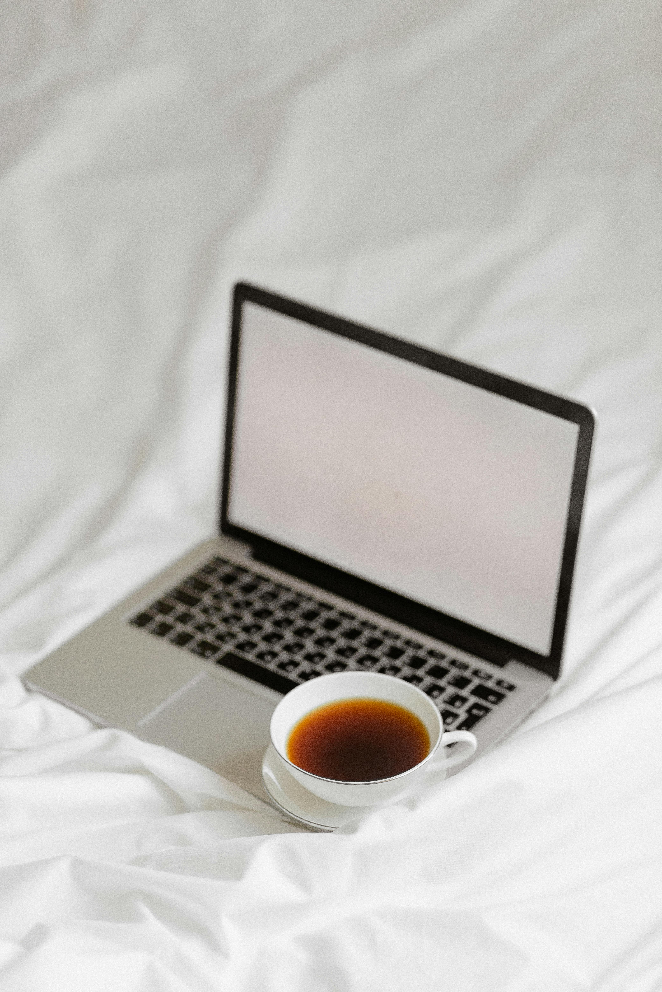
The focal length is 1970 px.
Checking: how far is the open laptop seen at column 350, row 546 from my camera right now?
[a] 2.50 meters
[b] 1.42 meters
b
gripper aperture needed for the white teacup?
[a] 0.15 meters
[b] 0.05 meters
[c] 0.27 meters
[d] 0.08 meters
d
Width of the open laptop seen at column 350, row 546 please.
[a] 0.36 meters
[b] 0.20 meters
a
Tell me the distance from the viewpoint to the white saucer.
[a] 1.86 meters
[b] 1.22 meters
b
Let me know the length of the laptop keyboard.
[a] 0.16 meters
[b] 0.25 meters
b
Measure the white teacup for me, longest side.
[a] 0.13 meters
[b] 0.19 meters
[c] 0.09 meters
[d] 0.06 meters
a
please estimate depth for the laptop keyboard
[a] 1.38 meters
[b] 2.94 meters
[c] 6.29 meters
a
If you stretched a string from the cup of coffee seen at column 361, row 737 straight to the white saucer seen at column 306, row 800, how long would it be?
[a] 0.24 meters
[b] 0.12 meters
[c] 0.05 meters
c
